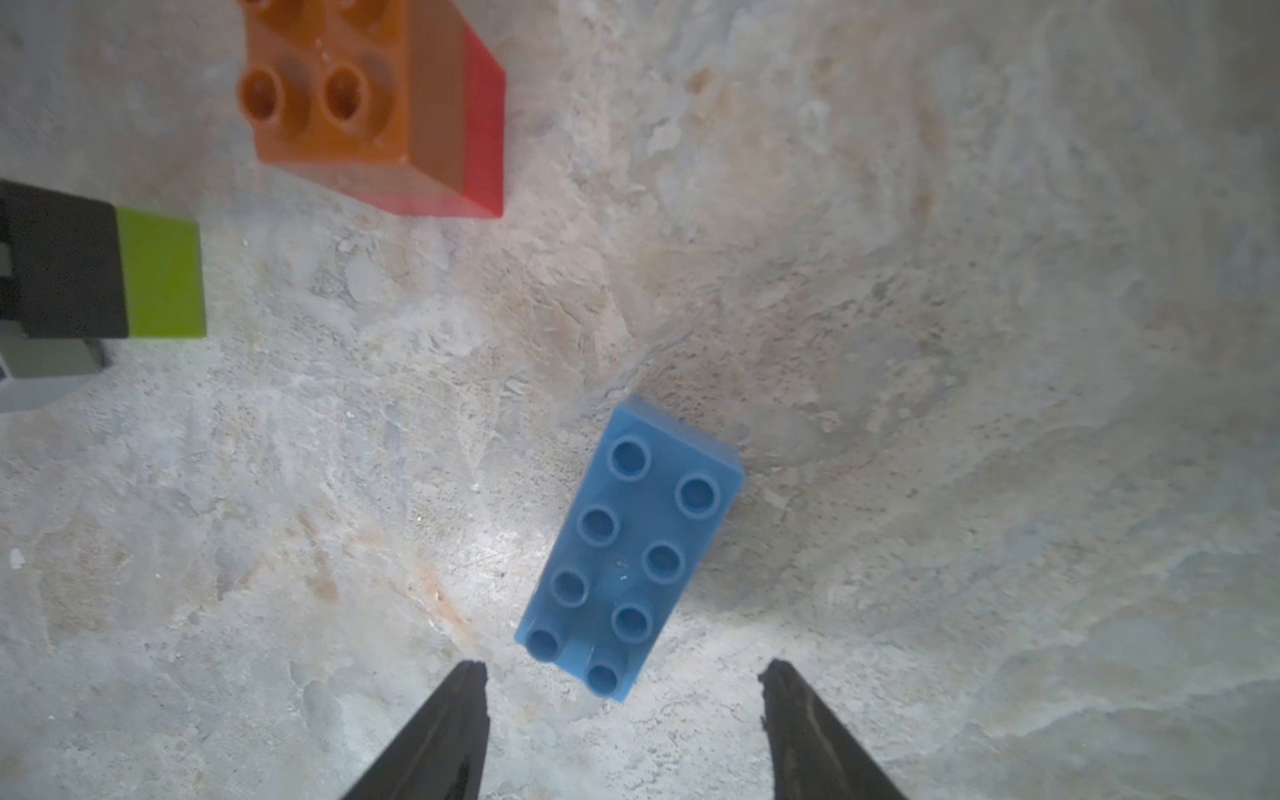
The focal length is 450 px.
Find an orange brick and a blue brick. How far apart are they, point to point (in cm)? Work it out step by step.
Orange brick: pixel (371, 90), depth ≈ 7.5 cm
Blue brick: pixel (664, 476), depth ≈ 10.0 cm
Gap in the image plane ≈ 8.1 cm
Depth gap = 10.0 - 7.5 = 2.5 cm
Total distance = sqrt(gap in the image plane^2 + depth gap^2) = sqrt(8.1^2 + 2.5^2) = 8.5 cm
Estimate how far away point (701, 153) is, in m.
0.11
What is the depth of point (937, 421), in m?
0.11
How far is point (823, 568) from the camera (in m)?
0.12
